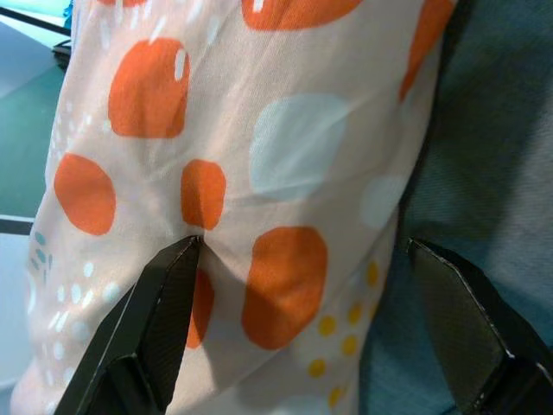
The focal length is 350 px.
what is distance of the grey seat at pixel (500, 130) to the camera 10.8 centimeters.
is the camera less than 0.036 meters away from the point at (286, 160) Nope.
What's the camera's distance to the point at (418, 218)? 10.8 centimeters.
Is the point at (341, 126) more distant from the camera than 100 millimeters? Nope.
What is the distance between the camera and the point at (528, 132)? 10.4 centimeters.
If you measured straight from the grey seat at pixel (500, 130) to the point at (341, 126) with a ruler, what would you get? 6.1 centimeters.
